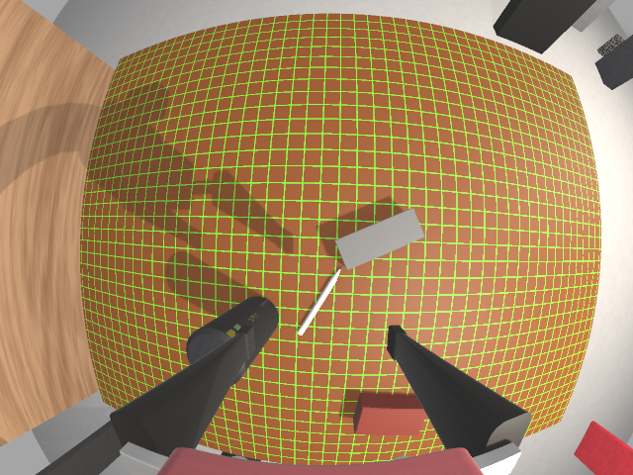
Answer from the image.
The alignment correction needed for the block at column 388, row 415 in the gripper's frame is 8.4 cm right and 15.2 cm down.
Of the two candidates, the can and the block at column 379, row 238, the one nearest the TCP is the can.
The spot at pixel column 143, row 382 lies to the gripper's left.
